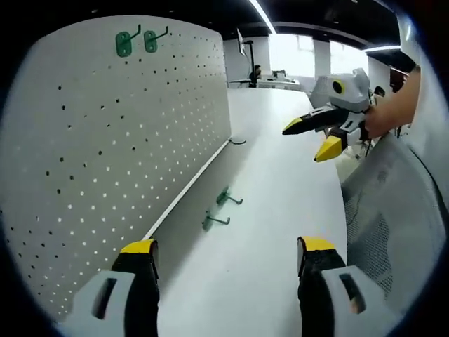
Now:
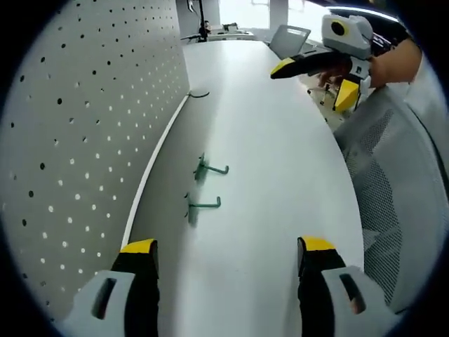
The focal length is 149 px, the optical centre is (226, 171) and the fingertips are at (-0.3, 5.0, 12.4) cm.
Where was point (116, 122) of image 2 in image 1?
[158, 145]
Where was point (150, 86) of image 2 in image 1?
[191, 123]
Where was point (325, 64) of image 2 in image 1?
[327, 122]
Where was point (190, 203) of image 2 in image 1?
[208, 216]
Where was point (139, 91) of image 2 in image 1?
[180, 126]
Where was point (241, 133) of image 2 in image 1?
[261, 177]
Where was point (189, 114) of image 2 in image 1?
[225, 157]
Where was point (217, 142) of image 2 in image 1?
[241, 181]
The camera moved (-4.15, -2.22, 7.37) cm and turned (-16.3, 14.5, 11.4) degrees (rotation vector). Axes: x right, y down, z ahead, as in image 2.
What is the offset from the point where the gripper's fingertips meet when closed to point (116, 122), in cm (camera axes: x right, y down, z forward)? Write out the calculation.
Match in image 1: (158, 145)
Lens distortion: too large to triangulate
Depth ≈ 13.8 cm
Right of the camera ≈ -13.5 cm
Down from the camera ≈ -6.0 cm
Offset = (right, down, depth) − fingertips = (-13.5, -6.0, 13.8) − (-0.3, 5.0, 12.4) = (-13.2, -11.0, 1.4) cm
Between the fingers? no
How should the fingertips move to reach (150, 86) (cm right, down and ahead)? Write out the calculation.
Match in image 1: (191, 123)
Lens distortion: too large to triangulate
Depth ≈ 19.2 cm
Right of the camera ≈ -12.5 cm
Down from the camera ≈ -14.0 cm
Offset = (right, down, depth) − fingertips = (-12.5, -14.0, 19.2) − (-0.3, 5.0, 12.4) = (-12.2, -19.0, 6.8) cm
Between the fingers? no
